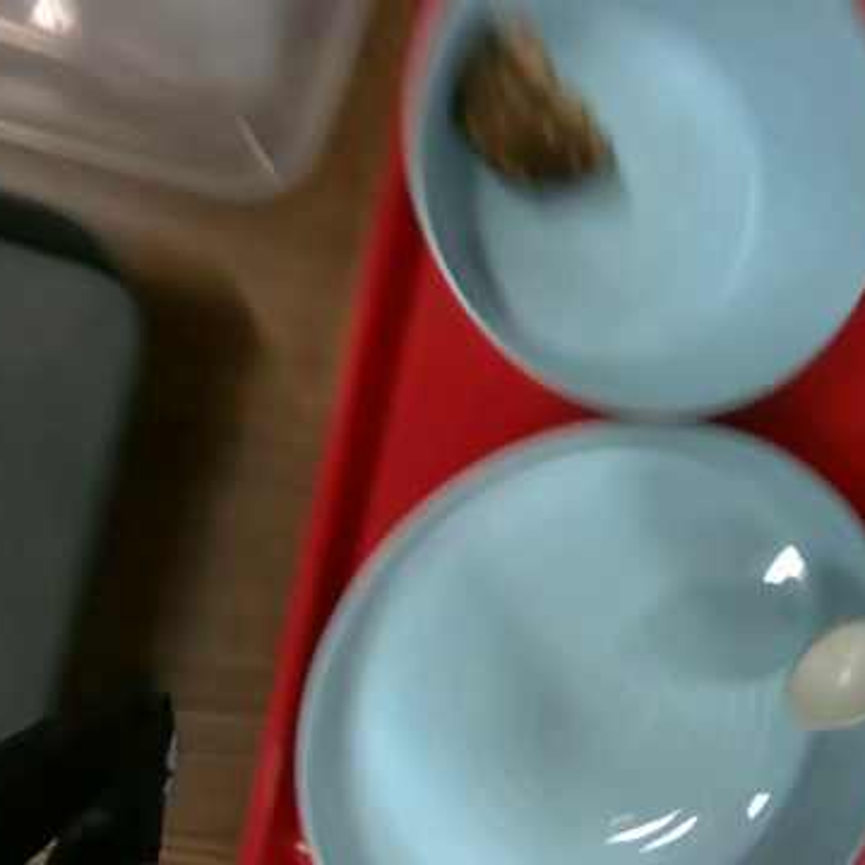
[request] Is the gripper going to be short of the small blue bowl at [664, 277] even after moving 6 cm in the direction it points?
[reply] yes
[request] Is the gripper going to be short of the white spoon even after moving 5 cm in the direction it points?
[reply] yes
[request] If you want to line up with the small blue bowl at [664, 277], is it a left or a right move? Reply in plain English.
[reply] Right, that's it.
[request] How big is the sideways gap from the hand to the white spoon, and which way (centimeters)? Roughly is fine. Reply in plain English.
[reply] Something like 9 cm to the right.
